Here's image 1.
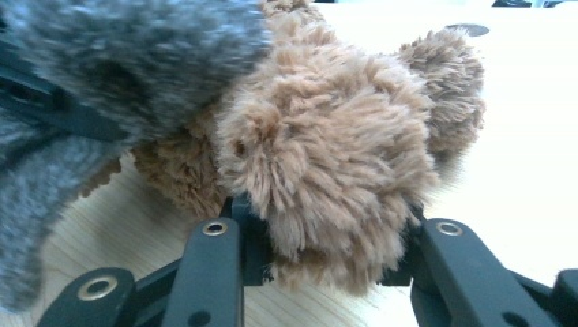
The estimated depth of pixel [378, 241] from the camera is seven centimetres.
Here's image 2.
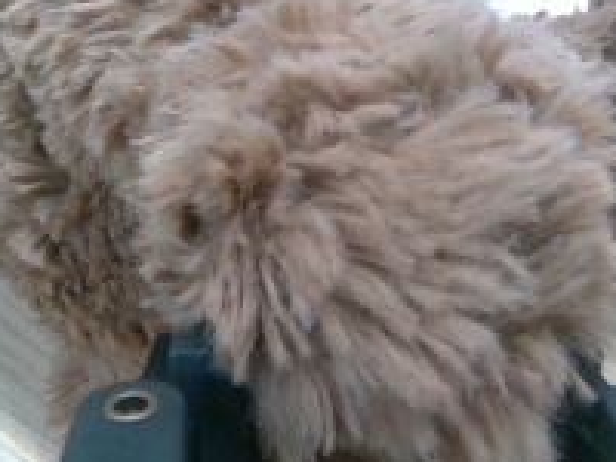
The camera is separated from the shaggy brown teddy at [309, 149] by seven centimetres.
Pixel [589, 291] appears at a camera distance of seven centimetres.
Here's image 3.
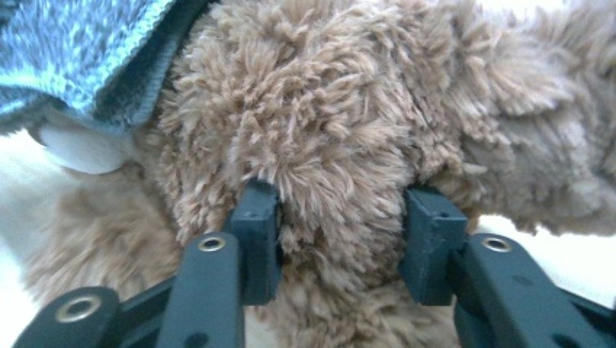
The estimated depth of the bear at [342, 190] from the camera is eight centimetres.
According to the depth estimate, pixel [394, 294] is nine centimetres from the camera.
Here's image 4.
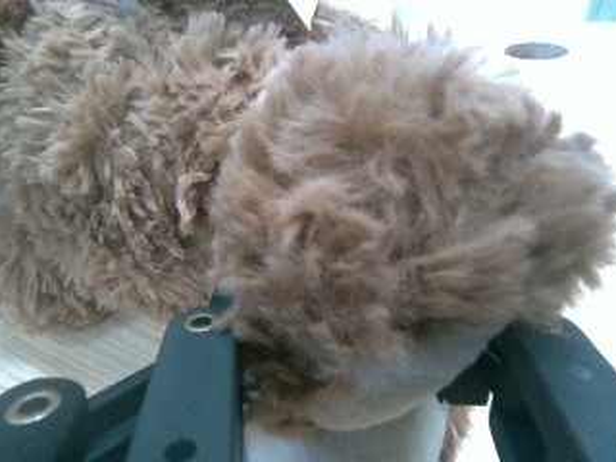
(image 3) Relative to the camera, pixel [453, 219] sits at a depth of seven centimetres.
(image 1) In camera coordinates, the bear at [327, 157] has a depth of seven centimetres.
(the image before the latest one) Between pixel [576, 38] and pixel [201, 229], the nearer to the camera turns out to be pixel [576, 38].
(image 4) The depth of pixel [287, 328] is seven centimetres.
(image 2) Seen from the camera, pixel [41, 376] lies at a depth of eighteen centimetres.
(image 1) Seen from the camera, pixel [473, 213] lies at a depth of fifteen centimetres.
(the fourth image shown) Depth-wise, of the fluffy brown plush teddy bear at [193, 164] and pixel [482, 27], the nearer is the fluffy brown plush teddy bear at [193, 164].
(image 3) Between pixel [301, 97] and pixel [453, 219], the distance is five centimetres.
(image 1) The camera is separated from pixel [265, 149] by seven centimetres.
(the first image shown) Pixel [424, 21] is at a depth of thirty-eight centimetres.
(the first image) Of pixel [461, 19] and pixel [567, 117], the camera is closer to pixel [567, 117].
